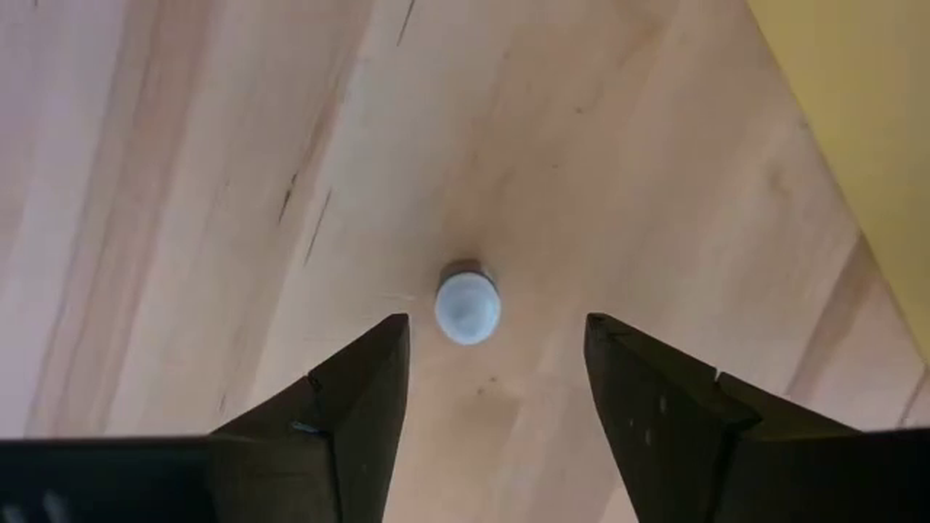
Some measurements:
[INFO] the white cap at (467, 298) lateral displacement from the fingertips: 0.9 cm left
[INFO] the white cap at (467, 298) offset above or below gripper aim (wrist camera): 0.4 cm up
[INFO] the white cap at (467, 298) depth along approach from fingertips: 1.5 cm
